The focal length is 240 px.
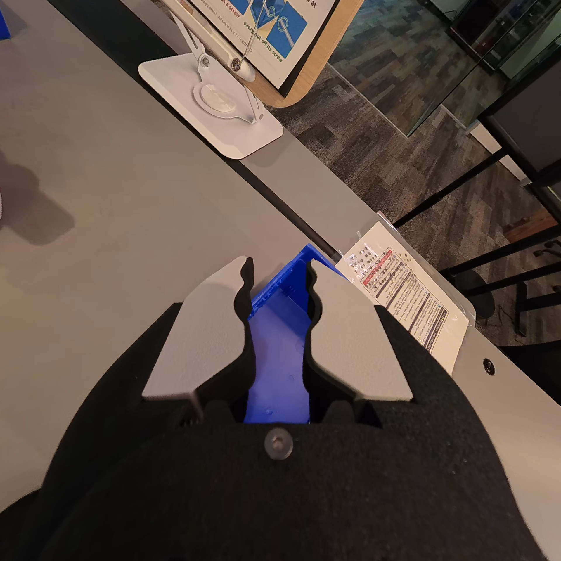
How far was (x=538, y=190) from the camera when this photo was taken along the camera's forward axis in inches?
19.10

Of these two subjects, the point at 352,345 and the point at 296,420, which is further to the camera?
the point at 296,420

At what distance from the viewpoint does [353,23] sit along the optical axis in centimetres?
280.7

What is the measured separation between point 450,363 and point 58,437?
546 mm

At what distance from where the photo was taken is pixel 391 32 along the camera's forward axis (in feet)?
10.615

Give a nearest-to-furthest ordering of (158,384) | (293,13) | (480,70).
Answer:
(158,384), (293,13), (480,70)

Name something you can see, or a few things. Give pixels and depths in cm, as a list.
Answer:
- floor (379,145): 201.5 cm
- bin (282,334): 32.1 cm
- stand (212,115): 41.1 cm

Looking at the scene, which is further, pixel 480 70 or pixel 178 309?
pixel 480 70

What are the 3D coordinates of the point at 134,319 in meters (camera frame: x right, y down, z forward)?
(-0.164, 0.044, 0.264)

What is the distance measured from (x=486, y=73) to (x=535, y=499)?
6.651 meters

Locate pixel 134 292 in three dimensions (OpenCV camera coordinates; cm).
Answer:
(-17.0, 1.4, 27.3)

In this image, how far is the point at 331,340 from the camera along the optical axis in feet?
0.253

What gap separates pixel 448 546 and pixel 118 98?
524 mm

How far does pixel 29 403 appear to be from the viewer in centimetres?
21.1

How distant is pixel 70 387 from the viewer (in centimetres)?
22.5

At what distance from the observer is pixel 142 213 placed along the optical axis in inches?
12.14

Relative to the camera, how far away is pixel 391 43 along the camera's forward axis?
10.039 feet

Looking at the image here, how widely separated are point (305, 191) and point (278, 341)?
0.282 metres
